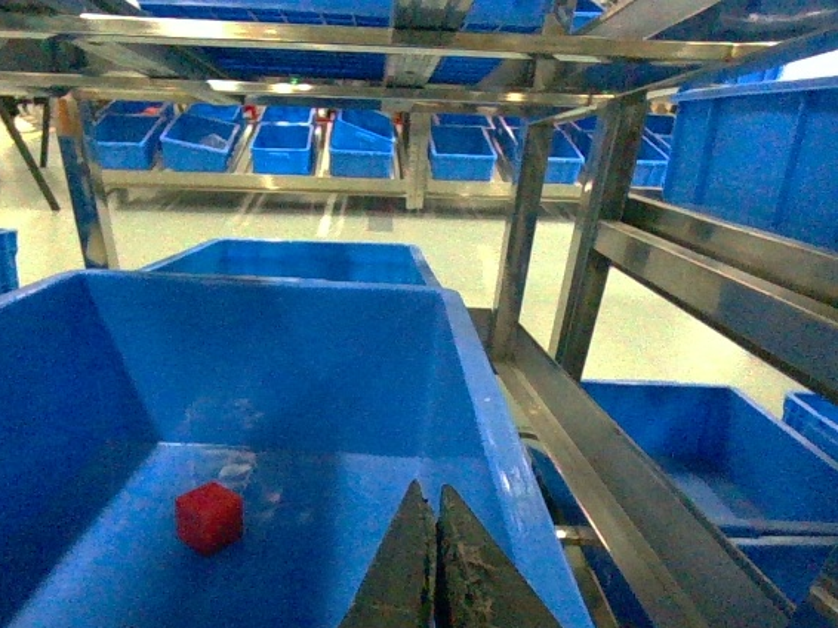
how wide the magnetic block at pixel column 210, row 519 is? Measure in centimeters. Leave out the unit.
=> 4.7
